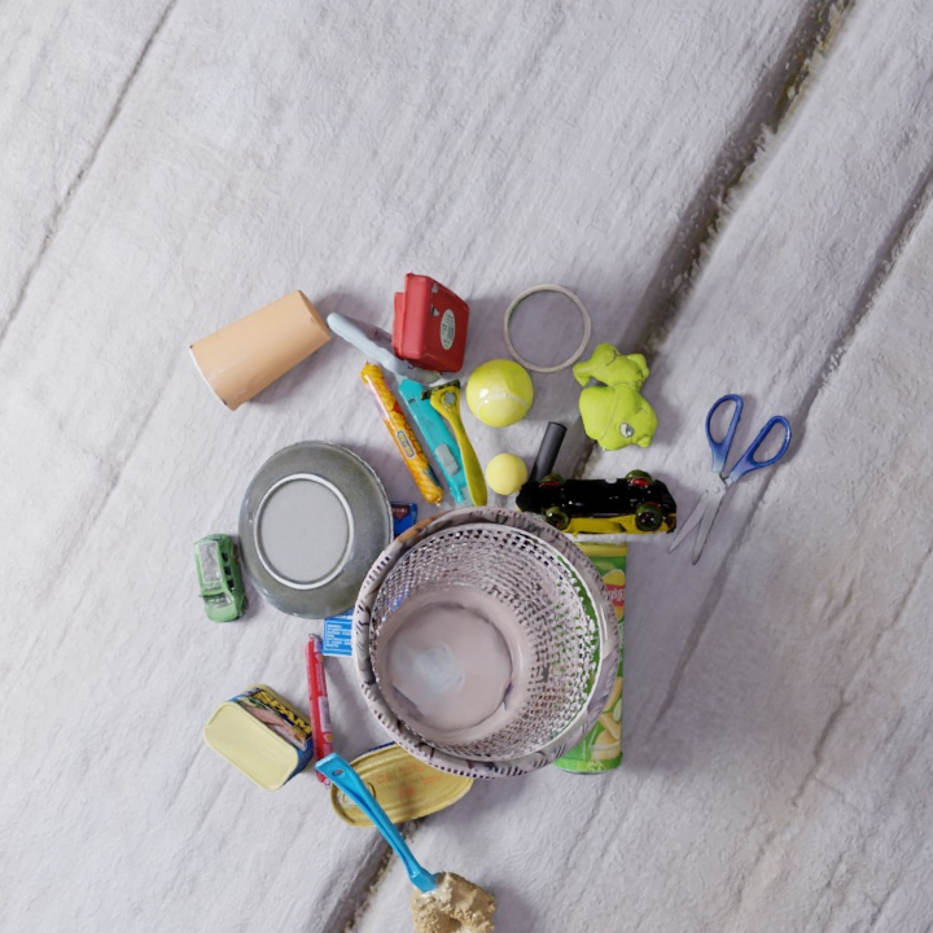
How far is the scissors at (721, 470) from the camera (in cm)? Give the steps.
Edges: (743, 398), (670, 551)
Real size across the view ≈ 16.4 cm
Size in the image = sqrt((743 - 670)^2 + (551 - 398)^2) = 170 px
Focal length ≈ 1190 px
Depth = focal length * real size / size in the image = 1190 * 16.4 / 170 = 114.8 cm
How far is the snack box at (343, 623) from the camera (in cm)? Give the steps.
Edges: (404, 503), (329, 655)
Real size across the view ≈ 16.9 cm
Size in the image = sqrt((404 - 329)^2 + (655 - 503)^2) = 169 px
Depth = focal length * real size / size in the image = 1190 * 16.9 / 169 = 119.0 cm
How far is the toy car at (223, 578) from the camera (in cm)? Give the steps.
Edges: (212, 534), (227, 622)
Real size across the view ≈ 9.0 cm
Size in the image = sqrt((227 - 212)^2 + (622 - 534)^2) = 89 px
Depth = focal length * real size / size in the image = 1190 * 9.0 / 89 = 120.3 cm
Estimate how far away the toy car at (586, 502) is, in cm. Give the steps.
Edges: (518, 507), (675, 500)
Real size across the view ≈ 14.9 cm
Size in the image = sqrt((675 - 518)^2 + (507 - 500)^2) = 157 px
Depth = focal length * real size / size in the image = 1190 * 14.9 / 157 = 112.9 cm
